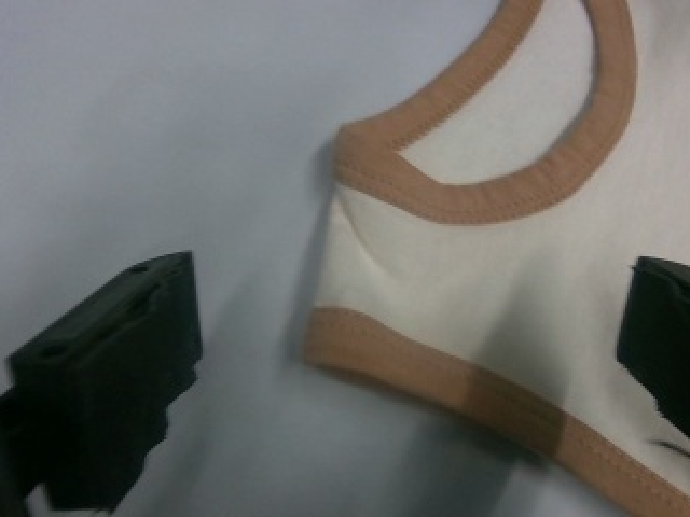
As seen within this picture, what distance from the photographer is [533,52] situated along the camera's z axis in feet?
0.459

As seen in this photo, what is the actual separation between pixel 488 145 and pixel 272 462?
9.6 centimetres

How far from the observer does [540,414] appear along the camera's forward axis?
103mm

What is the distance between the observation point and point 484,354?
10.8 cm

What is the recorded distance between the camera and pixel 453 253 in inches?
4.56

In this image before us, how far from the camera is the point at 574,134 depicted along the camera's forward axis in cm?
13.0

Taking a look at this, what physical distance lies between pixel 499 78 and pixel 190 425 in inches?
4.83

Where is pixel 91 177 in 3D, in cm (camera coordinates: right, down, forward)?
(-6.0, -1.9, 11.4)

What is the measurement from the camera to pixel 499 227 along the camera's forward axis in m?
0.119

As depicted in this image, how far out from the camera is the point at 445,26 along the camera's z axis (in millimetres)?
140

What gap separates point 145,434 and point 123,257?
0.164ft

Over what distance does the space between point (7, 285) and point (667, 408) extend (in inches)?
5.25

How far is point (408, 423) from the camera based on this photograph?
10.2 cm

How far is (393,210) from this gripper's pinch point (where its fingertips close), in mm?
21

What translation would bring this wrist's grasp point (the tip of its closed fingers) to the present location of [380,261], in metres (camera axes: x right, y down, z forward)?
(-0.006, -0.007, 0.001)

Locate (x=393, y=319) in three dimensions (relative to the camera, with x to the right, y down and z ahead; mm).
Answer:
(11, 14, 109)

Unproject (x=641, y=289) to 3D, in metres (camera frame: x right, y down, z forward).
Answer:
(0.053, 0.006, 0.081)

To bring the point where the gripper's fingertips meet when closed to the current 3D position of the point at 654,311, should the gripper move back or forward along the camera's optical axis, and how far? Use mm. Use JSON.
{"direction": "back", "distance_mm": 35}

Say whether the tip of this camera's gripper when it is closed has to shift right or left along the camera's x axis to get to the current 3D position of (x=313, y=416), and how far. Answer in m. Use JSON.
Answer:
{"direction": "left", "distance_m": 0.022}

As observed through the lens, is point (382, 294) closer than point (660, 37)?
Yes

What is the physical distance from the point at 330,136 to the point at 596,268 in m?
0.077

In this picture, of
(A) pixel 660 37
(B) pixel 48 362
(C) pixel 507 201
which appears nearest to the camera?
(B) pixel 48 362

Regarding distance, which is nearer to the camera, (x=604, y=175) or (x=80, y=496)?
(x=80, y=496)

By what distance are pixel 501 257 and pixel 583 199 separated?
0.031m

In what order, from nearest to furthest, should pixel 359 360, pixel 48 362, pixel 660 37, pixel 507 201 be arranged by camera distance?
pixel 48 362 < pixel 359 360 < pixel 507 201 < pixel 660 37

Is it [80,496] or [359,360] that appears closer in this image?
[80,496]

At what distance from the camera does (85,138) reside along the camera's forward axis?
4.62 inches
